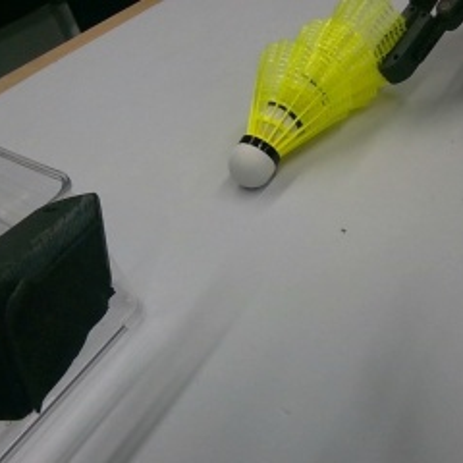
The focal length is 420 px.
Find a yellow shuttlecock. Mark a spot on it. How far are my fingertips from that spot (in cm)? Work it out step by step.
Where the fingertips would meet: pixel (301, 239), depth ≈ 11.2 cm
Yellow shuttlecock: pixel (319, 80), depth ≈ 24.3 cm
Ahead = object depth − fingertip depth = 24.3 − 11.2 = 13.1 cm
Right of the fingertips ≈ 2.2 cm
Down from the fingertips ≈ -9.0 cm
Straight-line distance = √(ahead² + right² + down²) = √(13.1² + 2.2² + (-9.0)²) = 16.0 cm
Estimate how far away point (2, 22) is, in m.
1.534
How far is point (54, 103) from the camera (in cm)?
37.8
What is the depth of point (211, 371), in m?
0.173
